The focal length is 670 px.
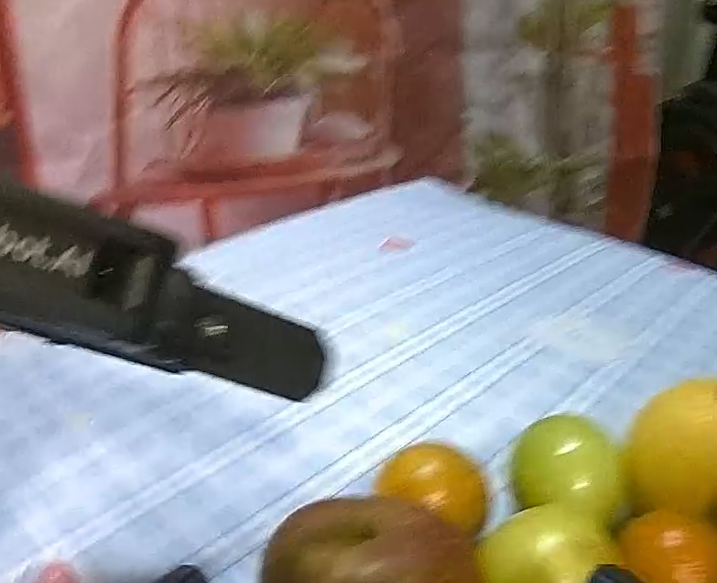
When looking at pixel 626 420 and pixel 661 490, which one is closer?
pixel 661 490

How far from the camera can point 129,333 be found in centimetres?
11.1

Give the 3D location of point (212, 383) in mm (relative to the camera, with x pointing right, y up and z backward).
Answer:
(-78, -48, -359)

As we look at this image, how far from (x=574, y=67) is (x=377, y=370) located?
34.70 inches

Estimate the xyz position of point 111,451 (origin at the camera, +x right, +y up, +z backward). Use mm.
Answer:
(-119, -73, -307)

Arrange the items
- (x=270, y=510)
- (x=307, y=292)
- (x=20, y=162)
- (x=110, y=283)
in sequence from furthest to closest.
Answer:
(x=20, y=162), (x=307, y=292), (x=270, y=510), (x=110, y=283)

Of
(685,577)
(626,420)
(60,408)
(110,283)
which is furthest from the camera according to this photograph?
(60,408)

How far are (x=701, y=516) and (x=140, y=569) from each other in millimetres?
209

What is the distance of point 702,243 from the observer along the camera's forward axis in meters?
1.183

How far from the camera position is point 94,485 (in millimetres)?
283

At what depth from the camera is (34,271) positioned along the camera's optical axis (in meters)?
0.100

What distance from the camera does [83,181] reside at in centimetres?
88.8

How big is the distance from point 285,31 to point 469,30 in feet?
0.923

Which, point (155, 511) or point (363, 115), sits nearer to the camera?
point (155, 511)

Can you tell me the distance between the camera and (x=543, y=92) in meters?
1.061

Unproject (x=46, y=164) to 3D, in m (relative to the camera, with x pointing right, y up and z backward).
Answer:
(-0.424, 0.185, -0.859)

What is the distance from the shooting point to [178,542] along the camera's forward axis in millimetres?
249

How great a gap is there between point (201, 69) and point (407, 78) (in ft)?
0.987

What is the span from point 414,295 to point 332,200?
0.594 m

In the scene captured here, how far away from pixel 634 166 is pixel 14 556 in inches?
45.95

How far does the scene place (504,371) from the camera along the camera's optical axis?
354 millimetres

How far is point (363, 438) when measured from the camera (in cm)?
30.7
